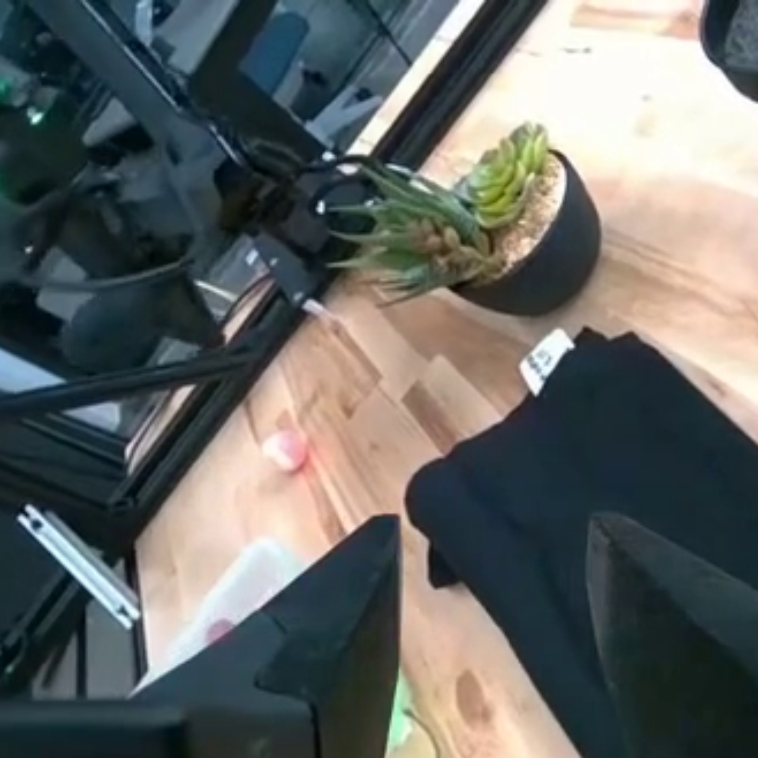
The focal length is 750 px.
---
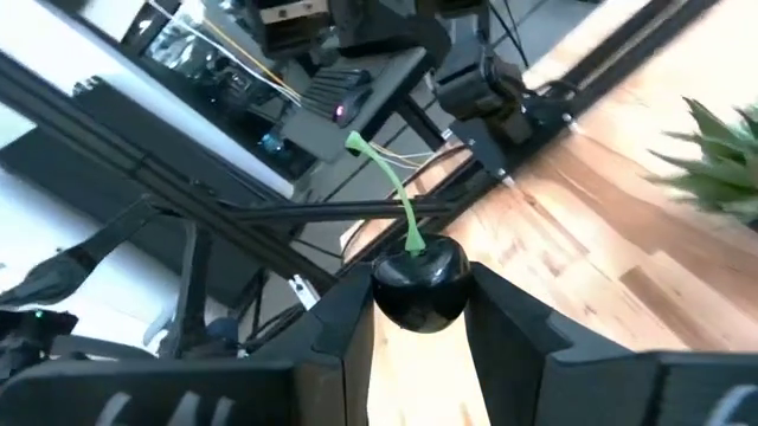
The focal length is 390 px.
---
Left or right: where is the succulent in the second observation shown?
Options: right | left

right

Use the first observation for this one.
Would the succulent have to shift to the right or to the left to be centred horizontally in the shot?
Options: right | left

left

